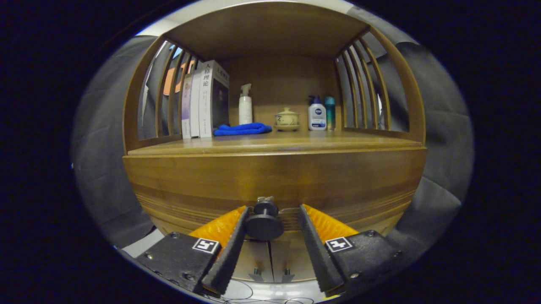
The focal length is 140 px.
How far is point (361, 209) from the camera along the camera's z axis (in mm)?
142

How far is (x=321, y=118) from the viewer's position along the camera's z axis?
1.391 ft

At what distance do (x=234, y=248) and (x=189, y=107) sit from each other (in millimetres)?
393

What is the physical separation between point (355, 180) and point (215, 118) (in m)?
0.37

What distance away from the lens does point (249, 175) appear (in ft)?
0.43

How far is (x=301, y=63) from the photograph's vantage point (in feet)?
1.34

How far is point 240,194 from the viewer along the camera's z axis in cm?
13.7

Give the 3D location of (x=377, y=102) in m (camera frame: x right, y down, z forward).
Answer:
(0.256, -0.146, 0.240)

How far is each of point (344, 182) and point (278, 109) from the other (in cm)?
39.7

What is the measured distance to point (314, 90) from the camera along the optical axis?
1.435 ft

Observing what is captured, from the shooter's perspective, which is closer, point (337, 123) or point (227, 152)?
point (227, 152)

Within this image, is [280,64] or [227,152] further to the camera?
[280,64]

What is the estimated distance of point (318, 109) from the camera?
41.5cm

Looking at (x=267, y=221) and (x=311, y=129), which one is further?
(x=311, y=129)

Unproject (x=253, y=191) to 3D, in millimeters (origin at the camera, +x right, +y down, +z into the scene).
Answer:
(-22, 45, 135)

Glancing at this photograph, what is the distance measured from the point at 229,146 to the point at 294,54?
0.53 metres

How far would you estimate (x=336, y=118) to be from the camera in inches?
17.97

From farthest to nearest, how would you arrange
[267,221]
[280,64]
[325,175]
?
[280,64] > [325,175] > [267,221]

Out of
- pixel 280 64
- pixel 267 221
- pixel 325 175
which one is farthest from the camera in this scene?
pixel 280 64

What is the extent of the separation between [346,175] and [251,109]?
15.48 inches

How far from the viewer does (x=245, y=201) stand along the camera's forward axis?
0.14m

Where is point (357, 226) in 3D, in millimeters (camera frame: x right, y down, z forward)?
(126, 127, 146)

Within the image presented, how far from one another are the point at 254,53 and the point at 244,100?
0.25 metres
